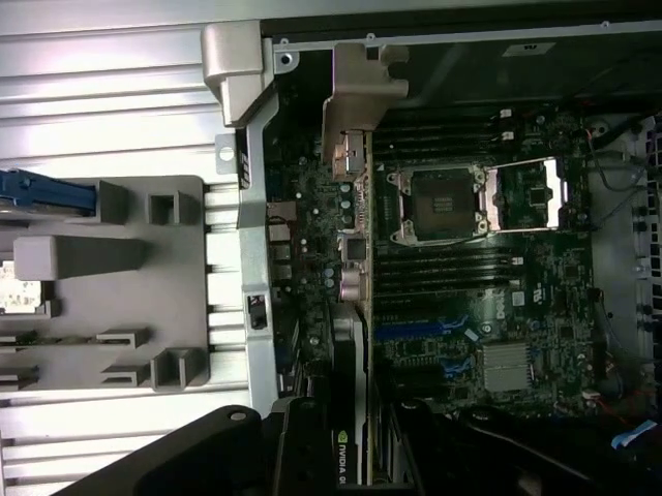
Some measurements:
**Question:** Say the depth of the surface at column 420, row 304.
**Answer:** 38.3 centimeters

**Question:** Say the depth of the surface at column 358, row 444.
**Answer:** 14.1 centimeters

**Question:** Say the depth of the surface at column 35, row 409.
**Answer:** 40.5 centimeters

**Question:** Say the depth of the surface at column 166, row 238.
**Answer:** 39.4 centimeters

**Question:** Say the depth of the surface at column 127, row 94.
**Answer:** 39.7 centimeters

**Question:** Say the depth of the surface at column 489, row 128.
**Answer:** 37.8 centimeters

